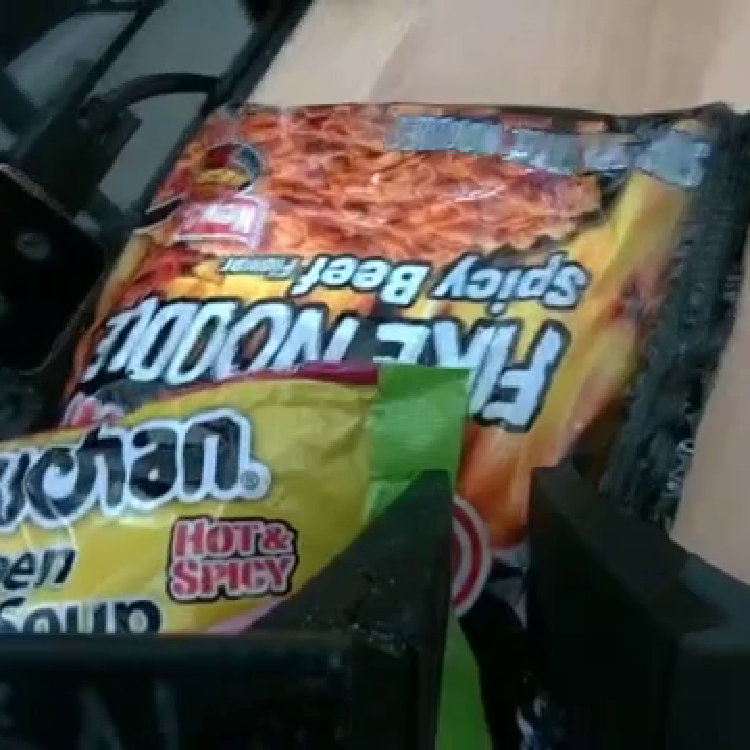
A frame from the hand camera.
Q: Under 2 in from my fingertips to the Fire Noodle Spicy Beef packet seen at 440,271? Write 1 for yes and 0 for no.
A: 1
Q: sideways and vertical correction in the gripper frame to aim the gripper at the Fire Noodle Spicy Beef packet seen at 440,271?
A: left: 0.3 in / up: 1.2 in
